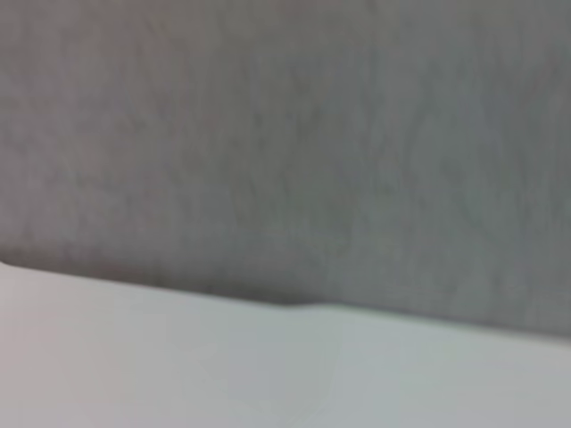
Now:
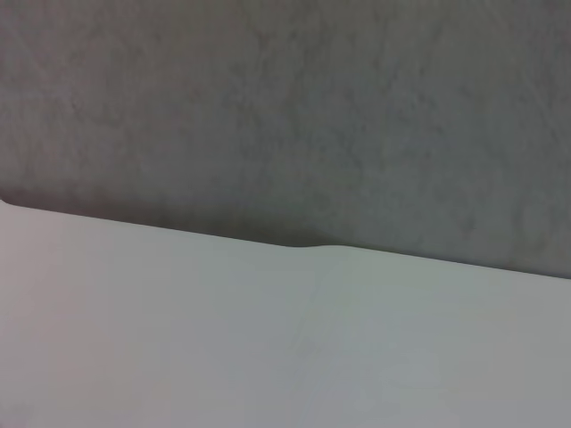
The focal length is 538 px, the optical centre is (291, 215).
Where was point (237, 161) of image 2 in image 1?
[232, 225]
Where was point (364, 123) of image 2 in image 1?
[352, 190]
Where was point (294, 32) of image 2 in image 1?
[287, 108]
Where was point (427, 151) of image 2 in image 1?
[412, 216]
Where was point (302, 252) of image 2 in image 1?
[294, 313]
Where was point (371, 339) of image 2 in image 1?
[363, 400]
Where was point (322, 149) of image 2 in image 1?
[313, 214]
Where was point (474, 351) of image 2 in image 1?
[461, 412]
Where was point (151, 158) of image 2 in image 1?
[149, 222]
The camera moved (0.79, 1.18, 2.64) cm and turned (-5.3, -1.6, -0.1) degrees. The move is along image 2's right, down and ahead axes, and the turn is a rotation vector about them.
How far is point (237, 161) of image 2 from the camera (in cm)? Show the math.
Same point in image 1: (232, 225)
Lens distortion: small
With the camera's turn undone = (232, 225) rotated by (5.3, 1.6, 0.1) degrees = (247, 175)
Shift in y = 175 - 161 = 14 px
Pixels from centre = 175 - 215 = -40 px
Depth = (focal length * move down - pixels from centre * move ahead) / shift = (538 * 1.18 - (-40) * 2.64) / 14 = (634.84 - (-105.6)) / 14 = 740.44 / 14 = 52.9 cm
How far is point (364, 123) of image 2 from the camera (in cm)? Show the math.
Same point in image 1: (352, 190)
Lens distortion: small
With the camera's turn undone = (352, 190) rotated by (5.3, 1.6, 0.1) degrees = (368, 140)
Shift in y = 140 - 123 = 17 px
Pixels from centre = 140 - 215 = -75 px
Depth = (focal length * move down - pixels from centre * move ahead) / shift = (538 * 1.18 - (-75) * 2.64) / 17 = (634.84 - (-198)) / 17 = 832.84 / 17 = 49.0 cm
